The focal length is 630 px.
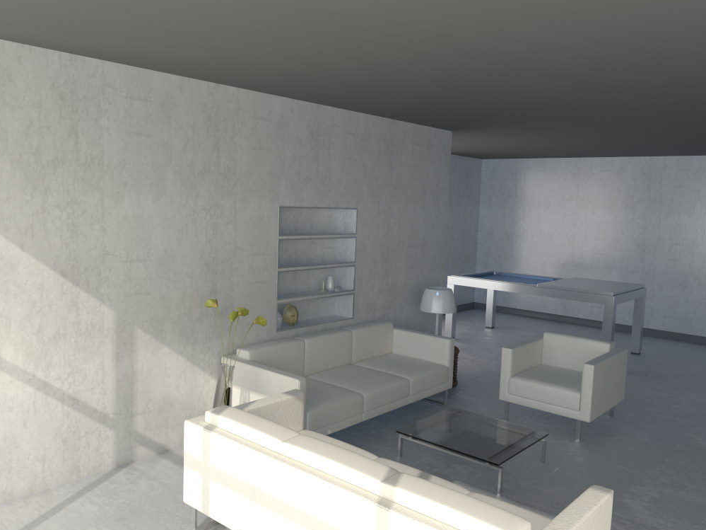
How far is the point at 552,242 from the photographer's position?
965 cm

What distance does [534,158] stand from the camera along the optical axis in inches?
385

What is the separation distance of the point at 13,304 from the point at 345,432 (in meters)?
2.45

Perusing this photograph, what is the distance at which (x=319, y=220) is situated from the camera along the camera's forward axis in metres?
5.49

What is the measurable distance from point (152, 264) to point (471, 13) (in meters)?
2.54

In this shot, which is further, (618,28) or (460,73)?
(460,73)

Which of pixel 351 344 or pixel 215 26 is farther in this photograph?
pixel 351 344

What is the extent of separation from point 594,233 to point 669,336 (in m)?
1.75

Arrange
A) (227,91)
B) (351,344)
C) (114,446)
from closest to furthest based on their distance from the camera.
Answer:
(114,446) < (227,91) < (351,344)

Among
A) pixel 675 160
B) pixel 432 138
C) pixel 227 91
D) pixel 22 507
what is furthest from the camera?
pixel 675 160

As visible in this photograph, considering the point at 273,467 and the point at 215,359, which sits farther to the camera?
the point at 215,359

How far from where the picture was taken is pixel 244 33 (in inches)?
116

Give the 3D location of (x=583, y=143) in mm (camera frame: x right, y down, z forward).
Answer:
(2675, -1411, 7280)

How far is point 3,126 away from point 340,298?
10.3 ft

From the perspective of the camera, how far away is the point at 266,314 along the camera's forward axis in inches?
190

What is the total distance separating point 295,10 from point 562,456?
348cm

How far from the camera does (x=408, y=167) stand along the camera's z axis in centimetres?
605

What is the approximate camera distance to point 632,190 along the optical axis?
8856 millimetres

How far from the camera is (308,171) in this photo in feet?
16.5

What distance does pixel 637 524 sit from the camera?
350 cm

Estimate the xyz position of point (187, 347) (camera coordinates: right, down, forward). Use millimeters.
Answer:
(-1137, 569, 4308)

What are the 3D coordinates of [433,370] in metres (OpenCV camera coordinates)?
(0.67, 0.87, 5.19)

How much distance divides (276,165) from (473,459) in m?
2.53
